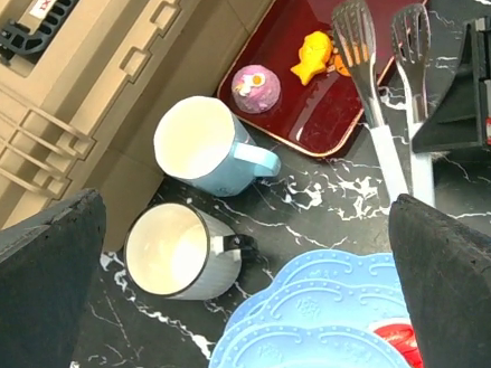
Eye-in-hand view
Q: Judging by the photo, is the white mug at pixel (x=183, y=251) more to the left or more to the right than the dark-red tray at pixel (x=312, y=119)?
A: left
Q: Is the light-blue mug at pixel (x=210, y=156) wider than a width of 0.04m? Return a boolean.
A: true
Q: Horizontally in the photo, is the path from the dark-red tray at pixel (x=312, y=119) to the tan toolbox at pixel (x=98, y=21) to the right or to the left?
A: left
Q: Hey, can you tell me if the white mug at pixel (x=183, y=251) is wider than 0.2m? Return a boolean.
A: false
Q: Toward the white mug at pixel (x=183, y=251), does the tan toolbox at pixel (x=98, y=21) need to move up or down in the image?
A: down
